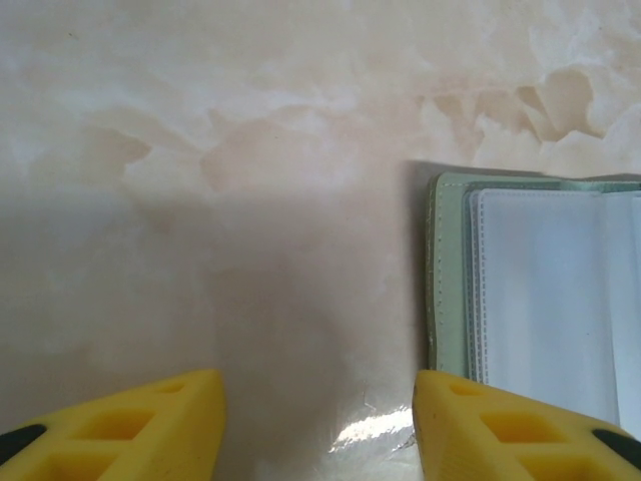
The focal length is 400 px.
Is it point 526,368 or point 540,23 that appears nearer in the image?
point 526,368

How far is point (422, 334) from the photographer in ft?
0.383

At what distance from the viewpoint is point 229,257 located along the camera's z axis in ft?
0.318

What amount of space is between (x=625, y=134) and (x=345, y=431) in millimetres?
159

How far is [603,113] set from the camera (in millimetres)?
153

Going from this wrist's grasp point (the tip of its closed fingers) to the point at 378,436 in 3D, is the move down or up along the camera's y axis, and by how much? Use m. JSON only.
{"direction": "down", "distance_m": 0.020}

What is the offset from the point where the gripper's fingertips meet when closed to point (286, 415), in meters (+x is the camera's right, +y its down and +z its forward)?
(-0.008, 0.010, 0.007)

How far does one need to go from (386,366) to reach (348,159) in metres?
0.059

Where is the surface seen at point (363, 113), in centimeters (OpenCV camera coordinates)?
(1.4, -3.7, 11.3)

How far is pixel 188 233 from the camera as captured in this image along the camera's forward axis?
94 mm

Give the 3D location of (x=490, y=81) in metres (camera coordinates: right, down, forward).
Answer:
(0.059, -0.055, 0.132)

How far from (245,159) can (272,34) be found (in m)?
0.035

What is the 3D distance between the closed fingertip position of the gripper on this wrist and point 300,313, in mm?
19

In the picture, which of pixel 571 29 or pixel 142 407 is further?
pixel 571 29

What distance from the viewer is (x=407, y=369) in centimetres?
11.4

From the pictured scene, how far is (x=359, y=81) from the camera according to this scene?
0.113 metres

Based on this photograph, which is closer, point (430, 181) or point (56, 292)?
point (56, 292)

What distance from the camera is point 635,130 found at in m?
0.160

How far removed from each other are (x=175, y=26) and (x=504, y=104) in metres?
0.106

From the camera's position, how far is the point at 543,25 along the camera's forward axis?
0.468 feet

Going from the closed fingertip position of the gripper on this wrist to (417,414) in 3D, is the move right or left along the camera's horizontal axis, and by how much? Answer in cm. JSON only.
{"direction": "right", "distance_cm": 2.3}

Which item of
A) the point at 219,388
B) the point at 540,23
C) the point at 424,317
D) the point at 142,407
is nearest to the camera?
the point at 142,407

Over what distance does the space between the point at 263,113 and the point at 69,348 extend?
0.232 ft

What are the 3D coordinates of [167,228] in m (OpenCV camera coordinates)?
(-0.034, -0.003, 0.092)

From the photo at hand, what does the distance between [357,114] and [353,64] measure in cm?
1.5

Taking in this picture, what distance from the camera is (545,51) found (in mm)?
142

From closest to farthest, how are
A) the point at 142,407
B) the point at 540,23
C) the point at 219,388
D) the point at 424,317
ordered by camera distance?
the point at 142,407 < the point at 219,388 < the point at 424,317 < the point at 540,23
